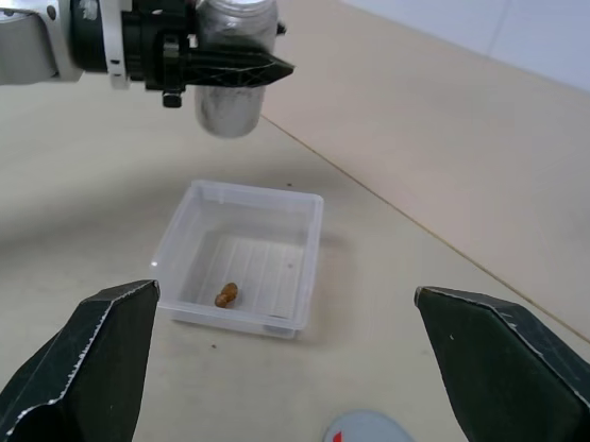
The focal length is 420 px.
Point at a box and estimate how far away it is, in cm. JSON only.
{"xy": [249, 236], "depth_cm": 33.1}
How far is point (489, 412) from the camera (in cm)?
7.6
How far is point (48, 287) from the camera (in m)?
0.29
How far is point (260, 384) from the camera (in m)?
0.24
